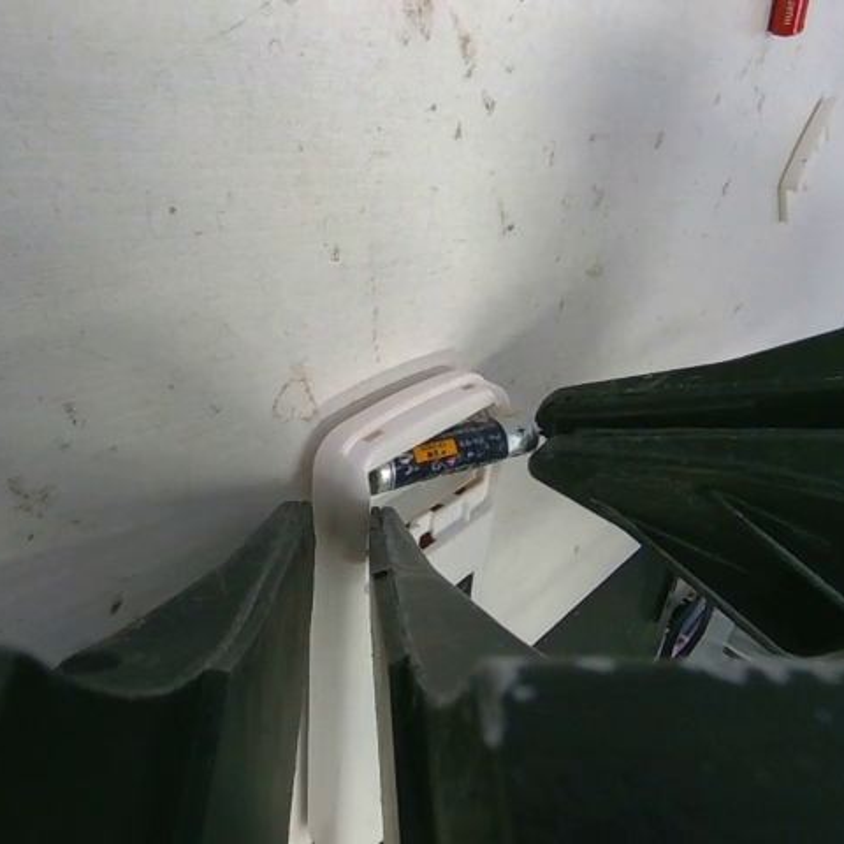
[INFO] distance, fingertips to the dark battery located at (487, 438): 3.9 cm
